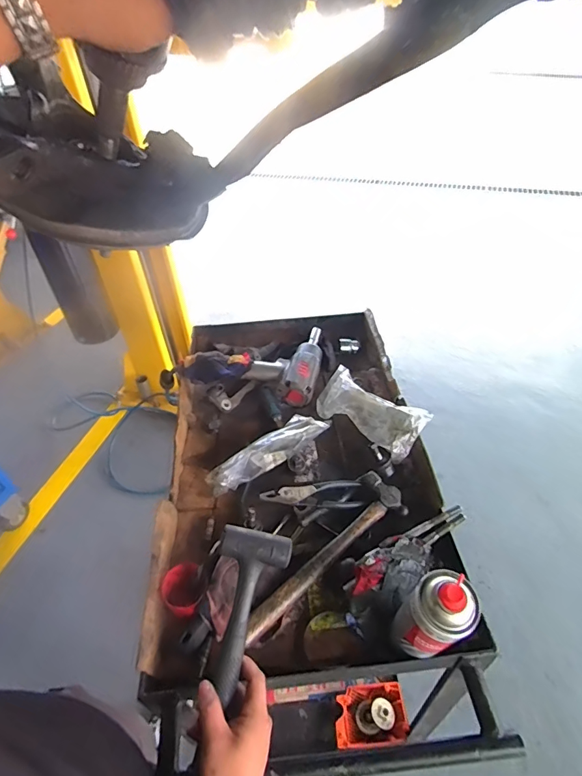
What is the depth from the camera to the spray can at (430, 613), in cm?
50.0
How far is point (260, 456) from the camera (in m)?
0.785
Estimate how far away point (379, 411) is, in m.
0.829
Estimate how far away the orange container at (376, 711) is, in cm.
111.2
